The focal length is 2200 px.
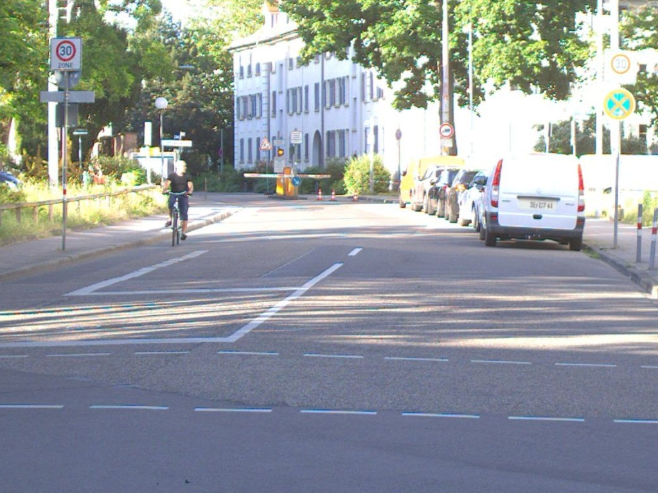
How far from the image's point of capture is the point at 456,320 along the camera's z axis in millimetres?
22814

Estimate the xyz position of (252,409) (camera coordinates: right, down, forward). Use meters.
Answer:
(-0.50, 1.06, 14.35)

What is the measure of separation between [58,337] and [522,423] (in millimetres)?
7915

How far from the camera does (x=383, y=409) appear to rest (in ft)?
47.7

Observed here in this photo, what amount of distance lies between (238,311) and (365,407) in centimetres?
941

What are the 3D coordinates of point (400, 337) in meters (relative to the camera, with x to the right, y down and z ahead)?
(0.67, 0.85, 20.56)

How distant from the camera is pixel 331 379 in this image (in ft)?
54.2

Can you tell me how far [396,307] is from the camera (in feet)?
80.5

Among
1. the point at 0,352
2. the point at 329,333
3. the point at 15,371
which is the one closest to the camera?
the point at 15,371

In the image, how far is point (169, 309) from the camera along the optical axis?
2449 centimetres

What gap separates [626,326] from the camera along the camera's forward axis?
2255cm

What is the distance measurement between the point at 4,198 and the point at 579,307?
25.3 meters

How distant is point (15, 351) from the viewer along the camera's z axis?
63.1 feet

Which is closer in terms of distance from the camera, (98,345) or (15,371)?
(15,371)

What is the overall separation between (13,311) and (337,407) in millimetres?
11147

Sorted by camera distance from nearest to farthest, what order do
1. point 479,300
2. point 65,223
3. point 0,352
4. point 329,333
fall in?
point 0,352 → point 329,333 → point 479,300 → point 65,223

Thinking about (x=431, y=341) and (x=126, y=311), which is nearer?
(x=431, y=341)

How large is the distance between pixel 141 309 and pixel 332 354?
6.44m

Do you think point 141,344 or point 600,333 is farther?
point 600,333

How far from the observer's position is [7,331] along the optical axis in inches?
868

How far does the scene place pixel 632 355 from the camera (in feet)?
63.5

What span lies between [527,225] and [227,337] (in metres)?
21.7

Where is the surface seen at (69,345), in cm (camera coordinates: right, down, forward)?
(-234, 88, 1993)
